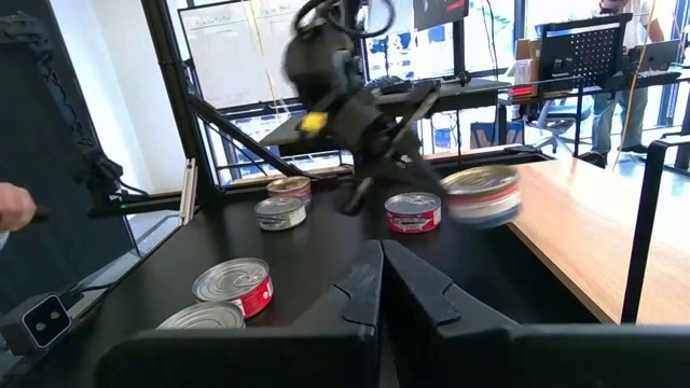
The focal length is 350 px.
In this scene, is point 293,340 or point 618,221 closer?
point 293,340

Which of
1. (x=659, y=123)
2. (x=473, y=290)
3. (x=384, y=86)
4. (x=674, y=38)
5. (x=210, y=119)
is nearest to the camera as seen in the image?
(x=473, y=290)

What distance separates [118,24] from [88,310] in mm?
2729

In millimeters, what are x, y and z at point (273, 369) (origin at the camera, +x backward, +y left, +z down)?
(-36, 8, 18)

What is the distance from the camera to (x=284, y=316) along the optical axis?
1.244ft

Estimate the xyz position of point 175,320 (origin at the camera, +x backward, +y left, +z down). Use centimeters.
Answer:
(-34.3, 17.2, 12.3)

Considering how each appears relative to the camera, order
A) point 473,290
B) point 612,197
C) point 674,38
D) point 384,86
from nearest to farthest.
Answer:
point 473,290, point 612,197, point 384,86, point 674,38

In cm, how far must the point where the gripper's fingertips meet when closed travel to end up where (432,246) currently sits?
38.1

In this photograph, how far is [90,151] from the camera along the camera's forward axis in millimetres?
706

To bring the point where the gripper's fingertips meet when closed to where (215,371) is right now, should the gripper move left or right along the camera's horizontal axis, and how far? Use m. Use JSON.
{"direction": "left", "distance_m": 0.025}

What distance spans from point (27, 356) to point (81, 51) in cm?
263.5

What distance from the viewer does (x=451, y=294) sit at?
70 millimetres

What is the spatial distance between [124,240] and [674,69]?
3.55 metres

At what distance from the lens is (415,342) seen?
69 mm

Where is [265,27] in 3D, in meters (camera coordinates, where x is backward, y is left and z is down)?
(-2.239, 0.543, -1.077)

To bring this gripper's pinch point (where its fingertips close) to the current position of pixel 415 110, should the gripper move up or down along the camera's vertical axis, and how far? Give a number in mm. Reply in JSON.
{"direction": "up", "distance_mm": 113}

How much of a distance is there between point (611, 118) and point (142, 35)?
129.43 inches

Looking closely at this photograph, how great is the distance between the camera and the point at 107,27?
242.9cm

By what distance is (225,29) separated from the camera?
2219 mm

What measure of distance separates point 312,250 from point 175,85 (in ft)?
1.46

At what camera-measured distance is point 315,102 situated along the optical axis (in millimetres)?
383

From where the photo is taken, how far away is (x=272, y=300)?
41.0cm

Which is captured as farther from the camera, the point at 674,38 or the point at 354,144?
the point at 674,38

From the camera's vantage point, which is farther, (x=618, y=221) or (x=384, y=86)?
(x=384, y=86)

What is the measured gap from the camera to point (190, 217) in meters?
0.71

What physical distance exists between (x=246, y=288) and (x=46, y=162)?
2076 millimetres

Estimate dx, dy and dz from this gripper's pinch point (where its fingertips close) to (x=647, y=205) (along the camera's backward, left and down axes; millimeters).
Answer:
(-94, -163, -13)
